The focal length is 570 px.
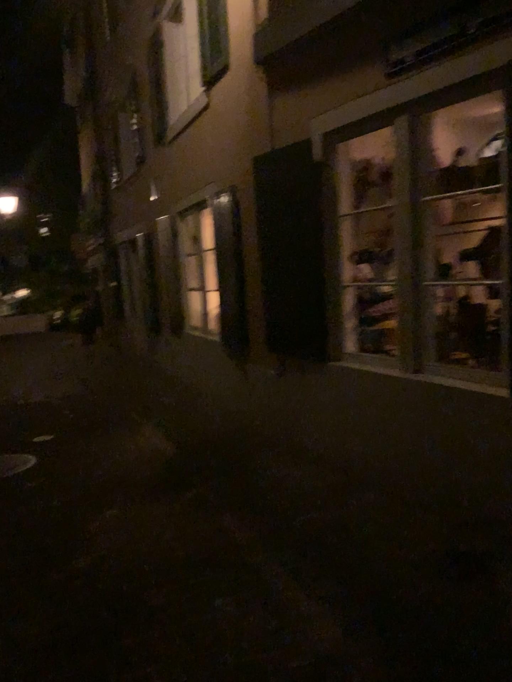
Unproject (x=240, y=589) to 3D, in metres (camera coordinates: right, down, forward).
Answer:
(-0.07, 1.21, 2.70)

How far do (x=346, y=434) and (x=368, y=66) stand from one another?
2.30 meters

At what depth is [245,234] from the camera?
477cm

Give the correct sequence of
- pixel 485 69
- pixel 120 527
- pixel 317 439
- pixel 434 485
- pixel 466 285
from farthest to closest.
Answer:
pixel 317 439 → pixel 120 527 → pixel 434 485 → pixel 466 285 → pixel 485 69

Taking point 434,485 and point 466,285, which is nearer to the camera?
point 466,285

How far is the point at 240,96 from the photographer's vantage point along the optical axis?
4723 millimetres

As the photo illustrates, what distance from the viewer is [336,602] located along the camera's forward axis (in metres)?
2.52

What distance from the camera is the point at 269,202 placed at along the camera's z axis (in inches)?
168

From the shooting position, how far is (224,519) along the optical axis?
3449 millimetres

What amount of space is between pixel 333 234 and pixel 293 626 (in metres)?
2.45

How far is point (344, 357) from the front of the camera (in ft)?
13.0

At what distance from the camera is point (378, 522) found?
10.5 feet

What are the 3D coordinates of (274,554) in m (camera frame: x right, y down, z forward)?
(0.10, 1.16, 2.98)

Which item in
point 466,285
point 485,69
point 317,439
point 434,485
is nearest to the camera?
point 485,69

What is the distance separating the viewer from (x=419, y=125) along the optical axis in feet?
10.5

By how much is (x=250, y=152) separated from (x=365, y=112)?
1369mm

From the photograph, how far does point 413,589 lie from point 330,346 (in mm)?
1815

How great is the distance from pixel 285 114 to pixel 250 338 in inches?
72.2

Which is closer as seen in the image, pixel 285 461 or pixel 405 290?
pixel 405 290

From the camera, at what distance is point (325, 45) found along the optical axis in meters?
3.62

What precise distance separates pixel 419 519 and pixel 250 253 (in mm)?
2477

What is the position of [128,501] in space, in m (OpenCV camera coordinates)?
(-0.86, 1.14, 3.88)

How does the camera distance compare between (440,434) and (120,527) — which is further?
(120,527)
